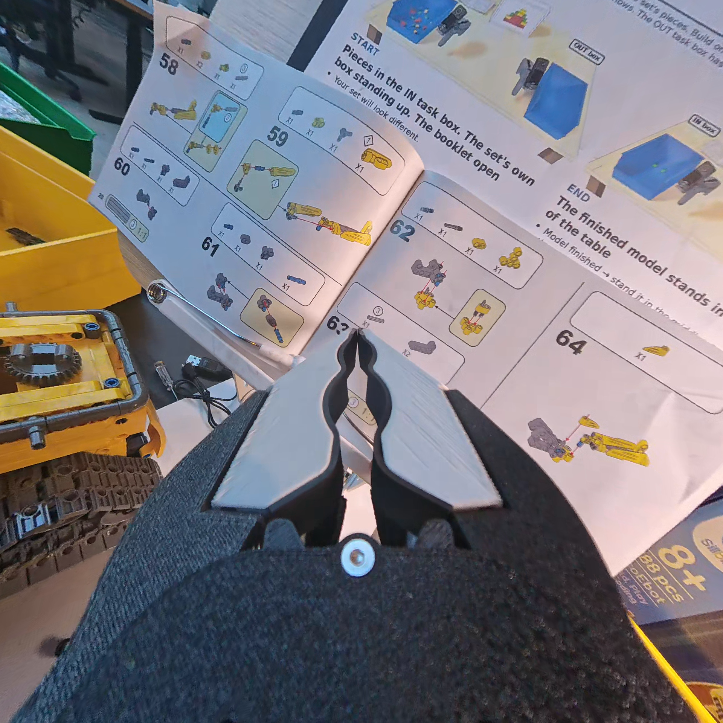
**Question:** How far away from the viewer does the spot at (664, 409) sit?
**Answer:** 135mm.

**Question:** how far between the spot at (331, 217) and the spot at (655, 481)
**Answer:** 192mm.

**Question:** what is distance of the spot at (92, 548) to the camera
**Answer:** 204mm.

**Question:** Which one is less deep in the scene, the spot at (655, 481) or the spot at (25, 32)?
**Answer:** The spot at (655, 481).

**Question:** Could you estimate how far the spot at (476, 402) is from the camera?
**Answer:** 152mm.

